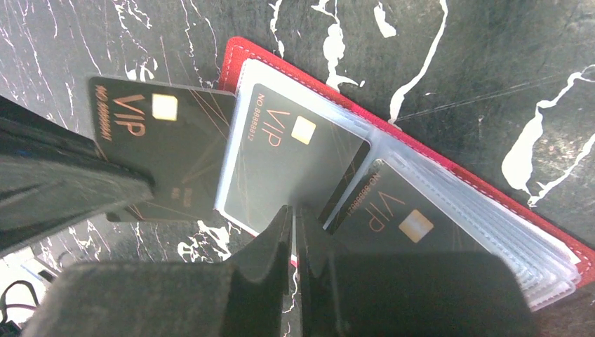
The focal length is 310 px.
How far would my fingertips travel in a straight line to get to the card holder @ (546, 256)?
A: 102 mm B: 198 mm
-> A: 102 mm
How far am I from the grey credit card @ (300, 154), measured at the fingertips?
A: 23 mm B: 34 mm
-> B: 34 mm
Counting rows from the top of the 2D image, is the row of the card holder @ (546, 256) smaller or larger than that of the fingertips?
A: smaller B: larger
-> B: larger
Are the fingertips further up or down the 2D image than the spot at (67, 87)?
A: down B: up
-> A: down
